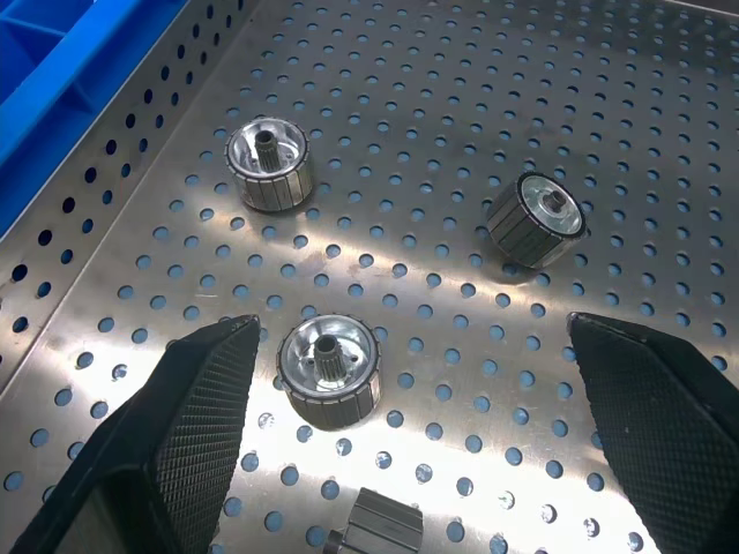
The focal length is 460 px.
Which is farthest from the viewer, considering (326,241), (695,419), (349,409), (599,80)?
(599,80)

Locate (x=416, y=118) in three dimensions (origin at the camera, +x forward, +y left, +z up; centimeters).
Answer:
(25.3, -2.9, 8.8)

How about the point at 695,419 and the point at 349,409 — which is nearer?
the point at 695,419

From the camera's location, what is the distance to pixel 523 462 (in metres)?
0.176

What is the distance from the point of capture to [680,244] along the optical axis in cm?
22.7

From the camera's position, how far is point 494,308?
205 millimetres

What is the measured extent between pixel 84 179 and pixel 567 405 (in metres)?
0.218

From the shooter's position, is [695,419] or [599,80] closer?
[695,419]

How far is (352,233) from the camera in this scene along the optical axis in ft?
0.716

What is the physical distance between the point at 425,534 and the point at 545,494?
49 mm

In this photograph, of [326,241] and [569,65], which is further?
[569,65]

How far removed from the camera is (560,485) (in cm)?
17.3

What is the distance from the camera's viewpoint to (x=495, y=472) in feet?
0.570

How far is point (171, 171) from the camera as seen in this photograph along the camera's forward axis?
22.6 centimetres

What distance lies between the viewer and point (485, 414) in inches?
7.22

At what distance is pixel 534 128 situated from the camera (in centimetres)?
25.5

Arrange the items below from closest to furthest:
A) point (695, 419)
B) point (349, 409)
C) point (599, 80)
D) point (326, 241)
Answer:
point (695, 419) → point (349, 409) → point (326, 241) → point (599, 80)

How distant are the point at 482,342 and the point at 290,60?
0.196 metres

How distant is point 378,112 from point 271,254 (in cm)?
10.4

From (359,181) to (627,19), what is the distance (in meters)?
0.233

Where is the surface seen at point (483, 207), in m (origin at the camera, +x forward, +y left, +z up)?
(0.229, -0.060, 0.035)

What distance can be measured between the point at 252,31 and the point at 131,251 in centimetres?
15.7

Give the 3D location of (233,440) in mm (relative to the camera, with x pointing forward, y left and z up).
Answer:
(85, 24, -31)
